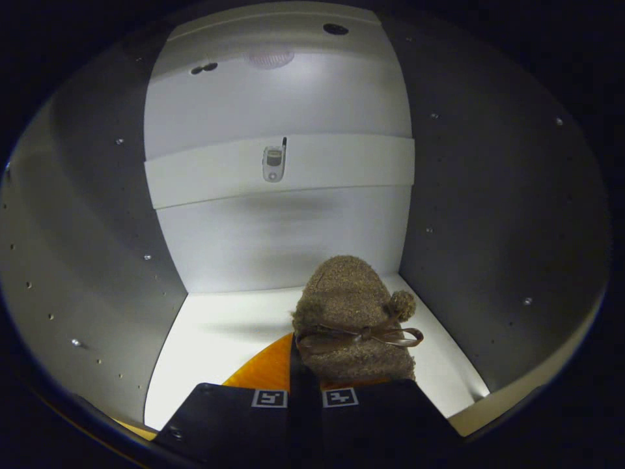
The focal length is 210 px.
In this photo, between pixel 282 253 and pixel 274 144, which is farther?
pixel 282 253

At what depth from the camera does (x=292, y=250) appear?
27.3cm

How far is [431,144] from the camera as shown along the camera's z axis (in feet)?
0.630

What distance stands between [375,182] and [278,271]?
185 mm

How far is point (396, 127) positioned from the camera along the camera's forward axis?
215mm

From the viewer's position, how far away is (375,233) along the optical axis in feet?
0.915

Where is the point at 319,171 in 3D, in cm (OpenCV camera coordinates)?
(0.8, -8.1, 23.0)

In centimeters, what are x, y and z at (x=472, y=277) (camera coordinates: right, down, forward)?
(15.4, 4.5, 15.9)

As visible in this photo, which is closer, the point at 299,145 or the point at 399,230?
the point at 299,145

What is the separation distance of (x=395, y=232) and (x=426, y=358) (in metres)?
0.193

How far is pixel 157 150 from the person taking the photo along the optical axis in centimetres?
18.5

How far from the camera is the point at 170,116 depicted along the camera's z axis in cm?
17.0

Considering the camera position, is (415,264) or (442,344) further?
(415,264)

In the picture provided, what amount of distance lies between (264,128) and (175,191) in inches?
5.25

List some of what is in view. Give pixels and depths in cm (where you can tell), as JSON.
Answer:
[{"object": "white rail", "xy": [340, 166], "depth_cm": 23.0}, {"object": "orange insole", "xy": [269, 371], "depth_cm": 8.5}, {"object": "flip phone", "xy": [273, 163], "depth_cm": 21.9}, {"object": "white shoe cabinet", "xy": [210, 339], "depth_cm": 20.2}, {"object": "fuzzy brown slipper", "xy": [350, 306]}]

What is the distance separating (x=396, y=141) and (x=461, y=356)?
295 millimetres

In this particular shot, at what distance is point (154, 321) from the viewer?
0.179 metres

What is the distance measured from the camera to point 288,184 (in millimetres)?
233
